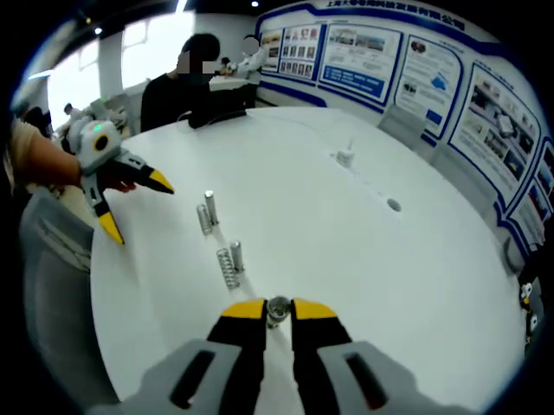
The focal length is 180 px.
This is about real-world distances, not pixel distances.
Prompt: Measure the spot at pixel 392,222 to the spot at pixel 342,118, straight line.
Response: 70.1 cm

Prompt: The spot at pixel 424,183 vs the spot at pixel 212,196: is the first one nearer the camera? Answer yes or no.
Response: no

Prompt: How far is the spot at pixel 342,118 from where the picture was taken?
Response: 79.8 cm

Prompt: Depth-wise, how much farther is the spot at pixel 392,222 than the spot at pixel 221,276?
Response: 10.5 cm

Prompt: How far into the scene is the spot at pixel 269,150, counting from the camera?
Response: 44.3 cm

Prompt: Please verify whether the lens is less than 130 cm from the spot at pixel 362,137. Answer yes or no.
Response: yes

